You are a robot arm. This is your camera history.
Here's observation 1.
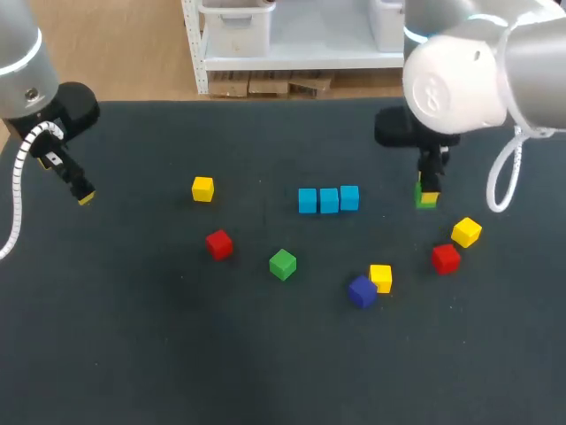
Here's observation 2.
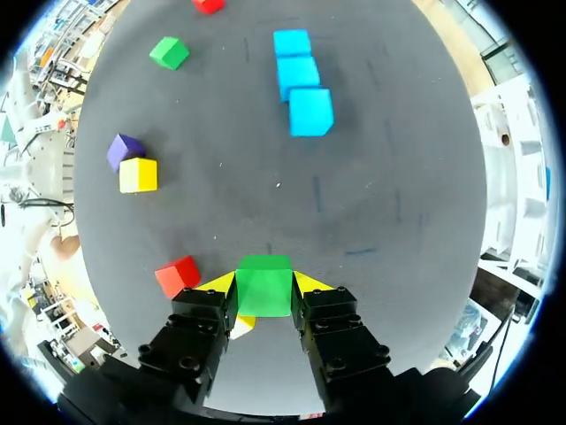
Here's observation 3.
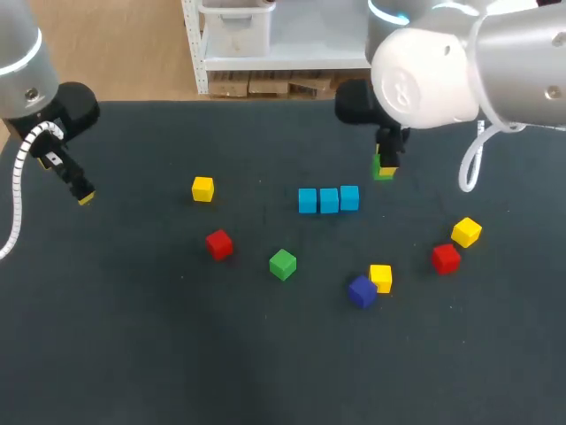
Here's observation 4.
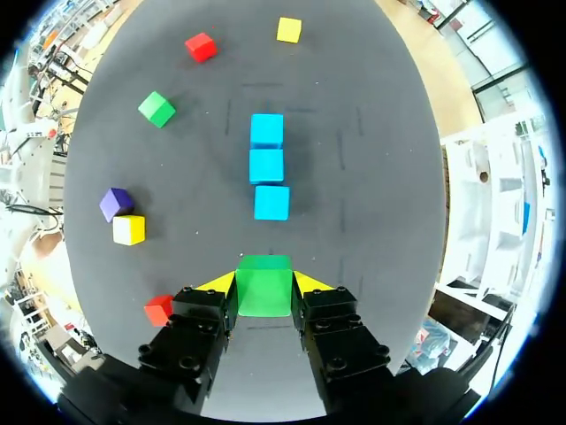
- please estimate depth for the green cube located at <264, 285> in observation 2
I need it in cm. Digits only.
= 9.3
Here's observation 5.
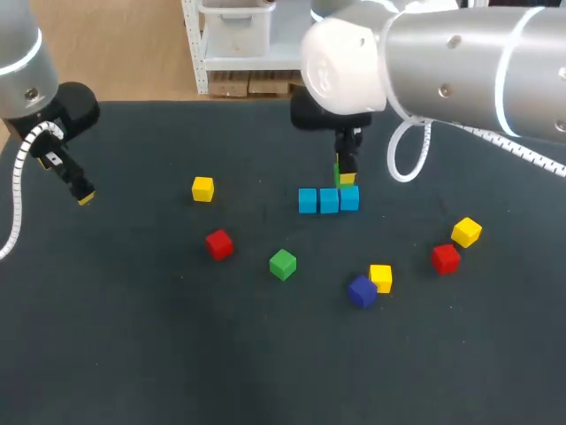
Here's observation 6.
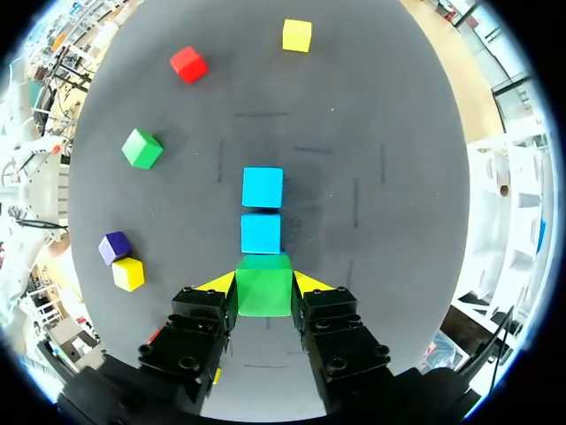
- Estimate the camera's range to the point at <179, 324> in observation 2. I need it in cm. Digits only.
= 6.0
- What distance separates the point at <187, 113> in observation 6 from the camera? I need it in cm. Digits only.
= 17.1
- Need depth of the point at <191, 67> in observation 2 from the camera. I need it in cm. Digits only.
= 15.2
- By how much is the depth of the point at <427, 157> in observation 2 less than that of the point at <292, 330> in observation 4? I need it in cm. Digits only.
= 6.2
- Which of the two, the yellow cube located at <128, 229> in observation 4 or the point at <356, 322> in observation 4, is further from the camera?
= yellow cube located at <128, 229> in observation 4
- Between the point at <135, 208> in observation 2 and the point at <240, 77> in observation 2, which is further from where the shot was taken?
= point at <135, 208> in observation 2
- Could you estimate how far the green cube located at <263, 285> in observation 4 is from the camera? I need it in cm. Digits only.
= 9.3
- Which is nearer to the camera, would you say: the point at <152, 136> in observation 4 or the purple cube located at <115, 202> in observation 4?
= purple cube located at <115, 202> in observation 4
